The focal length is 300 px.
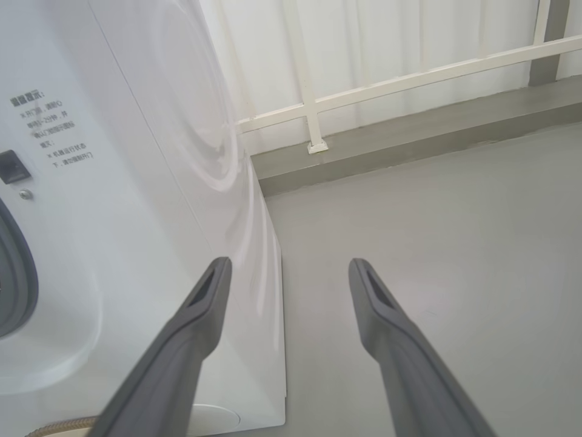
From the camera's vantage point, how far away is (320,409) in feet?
1.493

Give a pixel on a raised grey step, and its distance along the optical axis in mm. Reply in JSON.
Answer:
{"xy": [440, 139], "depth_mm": 1045}

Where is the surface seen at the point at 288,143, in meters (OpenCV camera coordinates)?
(-0.014, -0.309, 1.259)

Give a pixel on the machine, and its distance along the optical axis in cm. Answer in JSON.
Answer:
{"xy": [125, 243], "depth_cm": 23.1}

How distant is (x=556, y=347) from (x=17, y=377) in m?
0.776

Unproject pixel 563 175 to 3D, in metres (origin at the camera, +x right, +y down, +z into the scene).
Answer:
(0.725, -0.114, 0.802)

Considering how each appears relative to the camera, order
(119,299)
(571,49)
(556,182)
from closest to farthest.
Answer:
(119,299) → (556,182) → (571,49)

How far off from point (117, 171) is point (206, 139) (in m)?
0.186

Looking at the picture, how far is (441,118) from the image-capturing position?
1152 millimetres

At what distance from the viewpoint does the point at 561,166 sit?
2.757 feet

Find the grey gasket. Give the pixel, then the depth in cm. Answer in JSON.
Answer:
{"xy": [19, 267], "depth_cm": 25.9}

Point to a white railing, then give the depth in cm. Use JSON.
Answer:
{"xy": [409, 79], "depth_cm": 109.2}

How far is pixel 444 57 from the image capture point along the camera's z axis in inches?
42.94

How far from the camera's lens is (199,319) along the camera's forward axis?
0.254ft

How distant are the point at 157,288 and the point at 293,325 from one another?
401mm

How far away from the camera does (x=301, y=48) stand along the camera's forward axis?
101.6 centimetres

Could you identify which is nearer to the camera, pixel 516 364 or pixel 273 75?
pixel 516 364

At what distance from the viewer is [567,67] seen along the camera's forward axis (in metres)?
1.172

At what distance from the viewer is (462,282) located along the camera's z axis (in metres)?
0.598

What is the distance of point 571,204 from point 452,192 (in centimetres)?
26.3

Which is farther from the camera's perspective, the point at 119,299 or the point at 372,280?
the point at 119,299
